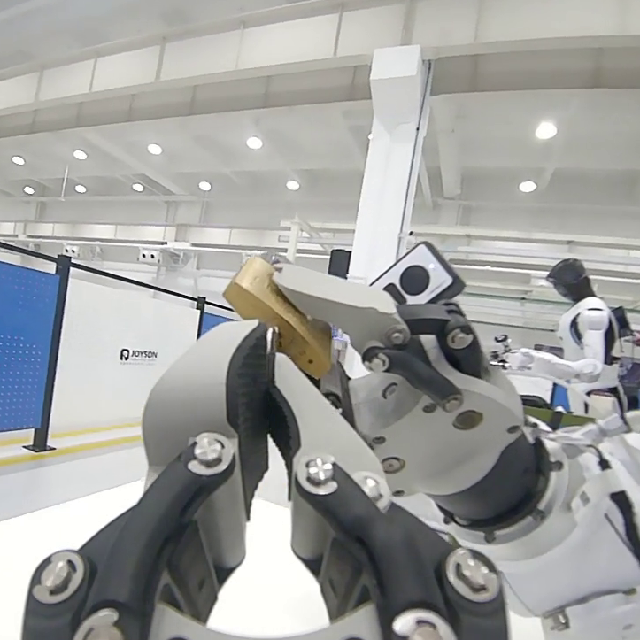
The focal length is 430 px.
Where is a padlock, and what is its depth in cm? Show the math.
Pixel: (280, 318)
Opposite edges: (238, 272), (330, 364)
Span in pixels = √((330 - 238)² + (364 - 272)²) = 130 px
True span ≈ 4.6 cm
Distance from the camera = focal length · true span / span in pixels = 430 · 4.6 / 130 = 15.2 cm
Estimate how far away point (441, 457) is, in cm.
18.3
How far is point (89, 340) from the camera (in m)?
2.732
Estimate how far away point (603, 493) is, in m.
0.189
